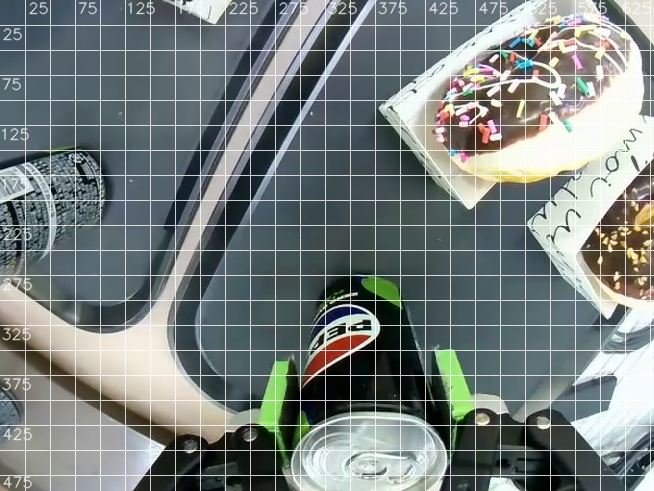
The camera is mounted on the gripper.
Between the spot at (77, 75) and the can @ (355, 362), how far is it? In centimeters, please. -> 20.9 centimetres
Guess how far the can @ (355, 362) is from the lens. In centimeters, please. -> 12.8 centimetres
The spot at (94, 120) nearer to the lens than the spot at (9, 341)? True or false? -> true
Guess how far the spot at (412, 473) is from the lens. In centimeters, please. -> 10.6 centimetres
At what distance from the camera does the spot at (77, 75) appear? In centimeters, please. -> 18.1 centimetres
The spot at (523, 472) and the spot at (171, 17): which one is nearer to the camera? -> the spot at (523, 472)
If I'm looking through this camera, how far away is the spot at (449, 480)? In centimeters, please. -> 7.5 centimetres
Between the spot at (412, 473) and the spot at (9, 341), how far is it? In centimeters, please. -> 30.7 centimetres
